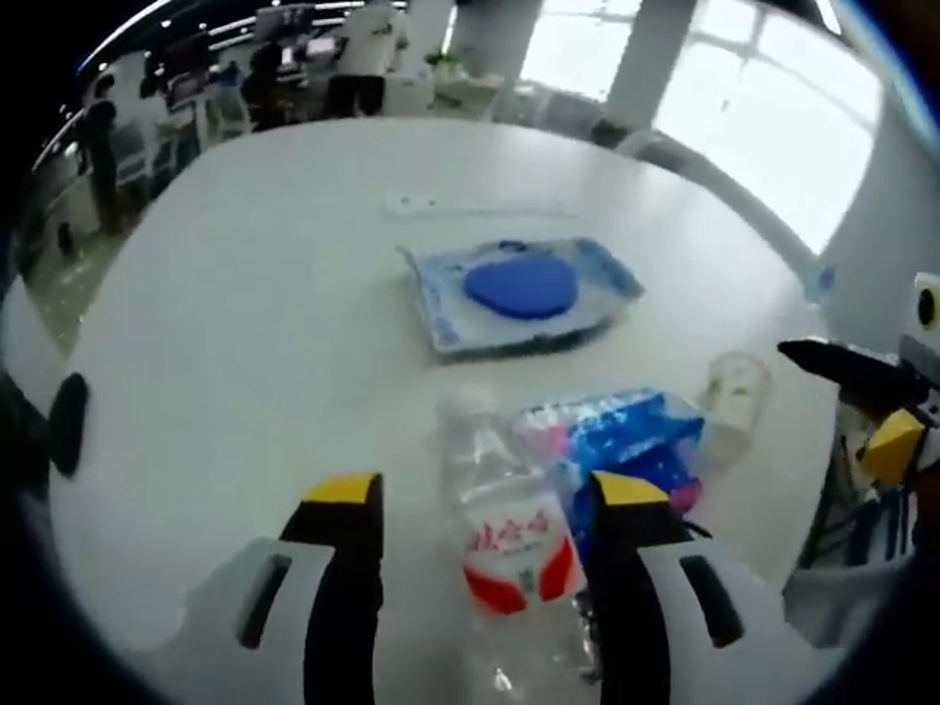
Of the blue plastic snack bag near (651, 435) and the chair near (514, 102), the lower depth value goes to the blue plastic snack bag.
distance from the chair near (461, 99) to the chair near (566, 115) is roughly 1.099 metres
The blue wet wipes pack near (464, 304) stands 0.029 metres high.
